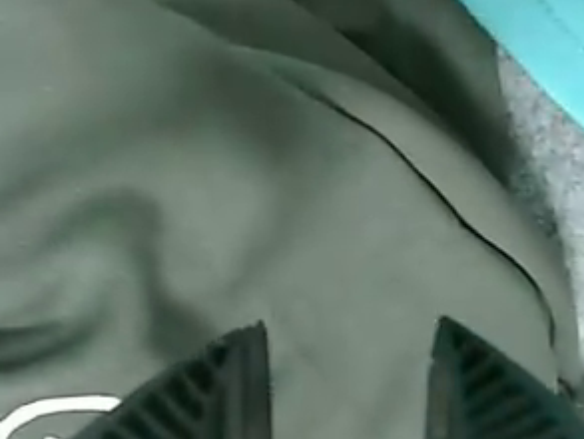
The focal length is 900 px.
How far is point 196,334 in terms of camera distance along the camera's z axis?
0.164m

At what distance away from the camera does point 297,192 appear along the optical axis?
0.162m

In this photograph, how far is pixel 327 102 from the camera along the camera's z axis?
0.159 m

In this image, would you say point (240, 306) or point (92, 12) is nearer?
point (92, 12)

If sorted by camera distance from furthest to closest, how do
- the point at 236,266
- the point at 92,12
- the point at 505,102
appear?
the point at 505,102, the point at 236,266, the point at 92,12

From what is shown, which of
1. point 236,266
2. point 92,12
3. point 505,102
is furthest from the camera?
point 505,102

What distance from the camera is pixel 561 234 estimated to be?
0.655 feet

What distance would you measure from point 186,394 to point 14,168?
5.2 centimetres

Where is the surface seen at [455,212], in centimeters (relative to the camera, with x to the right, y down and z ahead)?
(3.2, -0.1, 17.3)

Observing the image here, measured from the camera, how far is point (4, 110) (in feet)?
0.458

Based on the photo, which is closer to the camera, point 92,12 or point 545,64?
point 92,12

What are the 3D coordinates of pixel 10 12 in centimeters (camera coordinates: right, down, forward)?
(-4.1, -3.0, 13.4)

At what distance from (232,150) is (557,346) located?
9.0cm

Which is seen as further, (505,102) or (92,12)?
(505,102)

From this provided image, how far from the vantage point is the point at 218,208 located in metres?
0.158

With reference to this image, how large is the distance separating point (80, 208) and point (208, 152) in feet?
0.075

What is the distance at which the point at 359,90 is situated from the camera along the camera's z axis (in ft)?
0.534

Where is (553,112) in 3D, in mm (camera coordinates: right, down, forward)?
(56, -23, 191)

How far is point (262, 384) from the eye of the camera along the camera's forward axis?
0.125 metres

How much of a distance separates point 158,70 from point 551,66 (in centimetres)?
7.6

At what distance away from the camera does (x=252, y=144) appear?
15.2 centimetres

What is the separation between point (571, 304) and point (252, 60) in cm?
9.4

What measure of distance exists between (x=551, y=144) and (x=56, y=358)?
111 millimetres
